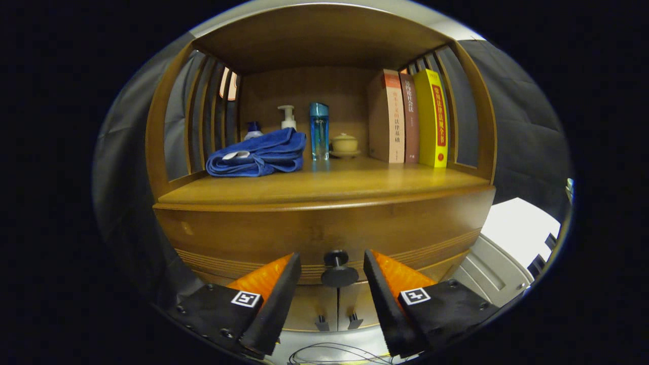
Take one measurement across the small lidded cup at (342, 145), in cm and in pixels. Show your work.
Actual size ~ 6.8 cm
Edges: (332, 145), (357, 145)
Size in pixels = 357 - 332 = 25 px
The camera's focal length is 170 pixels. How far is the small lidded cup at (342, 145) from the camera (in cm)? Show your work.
Distance from the camera = focal length * actual size / size in pixels = 170 * 6.8 / 25 = 46.2 cm
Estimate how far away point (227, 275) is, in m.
0.18
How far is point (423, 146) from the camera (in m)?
0.34
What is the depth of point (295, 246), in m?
0.17
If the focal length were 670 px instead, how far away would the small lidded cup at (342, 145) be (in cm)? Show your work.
Distance from the camera = focal length * actual size / size in pixels = 670 * 6.8 / 25 = 182.2 cm
